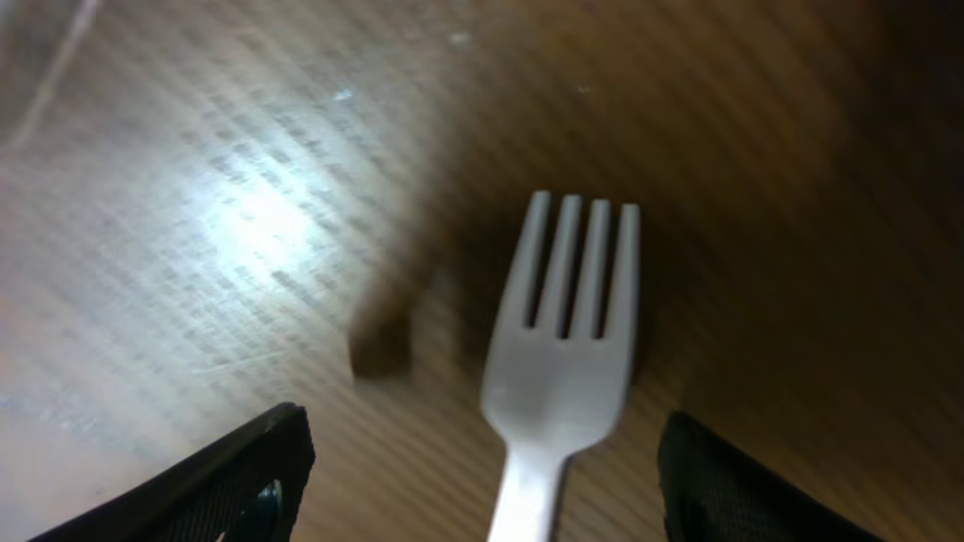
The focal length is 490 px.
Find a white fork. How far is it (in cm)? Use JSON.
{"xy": [558, 378], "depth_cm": 9.1}
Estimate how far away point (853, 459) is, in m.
0.105
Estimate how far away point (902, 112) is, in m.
0.075
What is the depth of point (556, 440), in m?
0.100
